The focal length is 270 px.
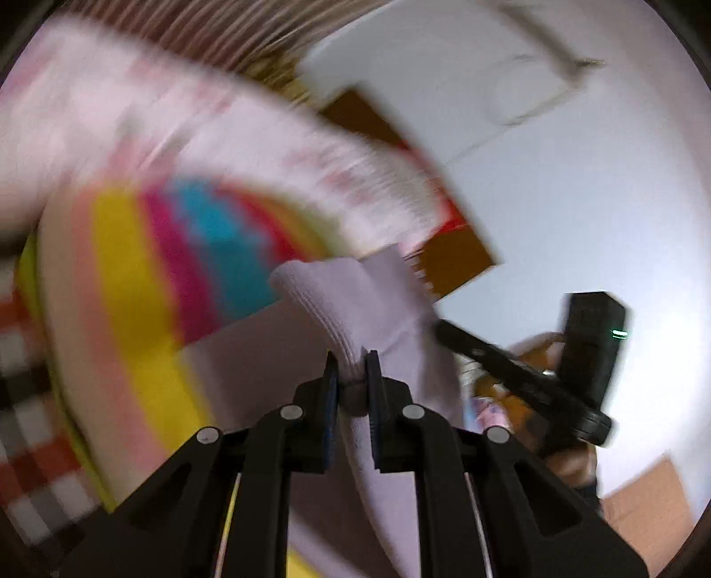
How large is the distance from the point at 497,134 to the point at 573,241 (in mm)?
808

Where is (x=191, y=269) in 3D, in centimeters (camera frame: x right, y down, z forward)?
(-12.6, -1.8, 18.6)

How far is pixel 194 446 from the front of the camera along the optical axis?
0.058 meters

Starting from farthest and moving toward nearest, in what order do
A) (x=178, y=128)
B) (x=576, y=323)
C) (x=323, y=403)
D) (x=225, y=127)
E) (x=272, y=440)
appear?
(x=225, y=127) > (x=178, y=128) > (x=576, y=323) > (x=323, y=403) > (x=272, y=440)

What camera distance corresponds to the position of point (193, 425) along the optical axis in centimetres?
13.2

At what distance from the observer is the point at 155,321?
5.72 inches

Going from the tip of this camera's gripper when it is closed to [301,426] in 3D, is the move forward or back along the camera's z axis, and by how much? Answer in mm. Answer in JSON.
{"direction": "back", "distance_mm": 56}

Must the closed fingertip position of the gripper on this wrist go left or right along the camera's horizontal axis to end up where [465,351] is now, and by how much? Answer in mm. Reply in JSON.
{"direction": "right", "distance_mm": 87}

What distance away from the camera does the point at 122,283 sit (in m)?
0.140

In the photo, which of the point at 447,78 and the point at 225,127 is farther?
the point at 447,78

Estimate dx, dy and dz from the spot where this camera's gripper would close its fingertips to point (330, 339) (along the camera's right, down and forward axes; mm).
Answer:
(-10, -15, -13)

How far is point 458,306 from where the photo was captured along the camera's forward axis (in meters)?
1.639

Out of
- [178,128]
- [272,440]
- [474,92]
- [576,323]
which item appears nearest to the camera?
[272,440]

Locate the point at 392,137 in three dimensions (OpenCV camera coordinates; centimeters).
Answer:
(23.2, -95.9, 149.9)

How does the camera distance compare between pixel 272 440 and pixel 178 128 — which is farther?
pixel 178 128

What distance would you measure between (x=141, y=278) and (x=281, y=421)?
0.158 m

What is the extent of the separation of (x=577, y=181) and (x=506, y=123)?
1.885 feet

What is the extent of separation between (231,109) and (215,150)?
0.400 metres

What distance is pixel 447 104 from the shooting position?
137.0cm

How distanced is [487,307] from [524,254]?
0.408 meters

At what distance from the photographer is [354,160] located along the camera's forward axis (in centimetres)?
116.6

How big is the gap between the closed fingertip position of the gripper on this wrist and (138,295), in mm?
151

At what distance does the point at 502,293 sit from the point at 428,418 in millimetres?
1697

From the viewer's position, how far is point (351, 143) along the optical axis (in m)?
1.206

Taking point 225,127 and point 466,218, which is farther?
point 466,218

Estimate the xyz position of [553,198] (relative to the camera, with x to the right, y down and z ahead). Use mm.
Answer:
(1208, -571, 1279)

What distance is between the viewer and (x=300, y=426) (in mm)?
74
